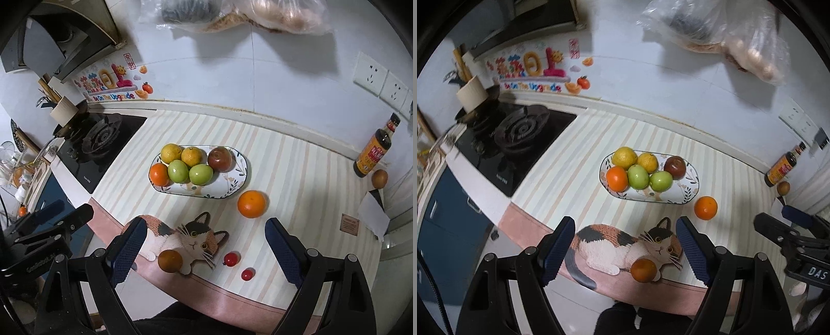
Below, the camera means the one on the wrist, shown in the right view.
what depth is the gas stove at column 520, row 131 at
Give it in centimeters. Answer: 50.7 cm
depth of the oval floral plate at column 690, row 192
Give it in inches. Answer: 16.2 in
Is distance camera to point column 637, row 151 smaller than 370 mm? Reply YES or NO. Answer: NO
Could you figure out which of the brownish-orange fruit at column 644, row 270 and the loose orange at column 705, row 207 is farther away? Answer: the loose orange
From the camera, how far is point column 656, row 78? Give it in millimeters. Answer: 429 mm
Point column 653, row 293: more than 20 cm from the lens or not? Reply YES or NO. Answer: YES
